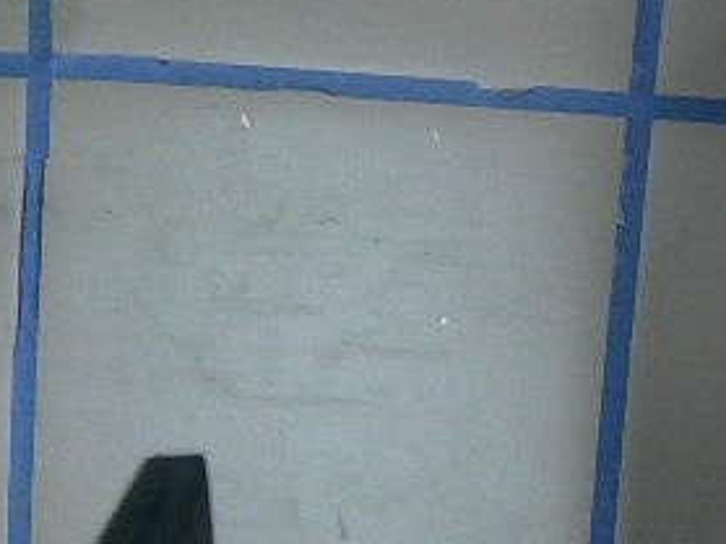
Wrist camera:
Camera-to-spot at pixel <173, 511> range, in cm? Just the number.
13.5
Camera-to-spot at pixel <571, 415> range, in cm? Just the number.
47.8
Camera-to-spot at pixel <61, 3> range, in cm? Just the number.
48.7
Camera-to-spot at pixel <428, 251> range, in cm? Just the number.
47.8
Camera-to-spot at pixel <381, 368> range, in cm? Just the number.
48.9
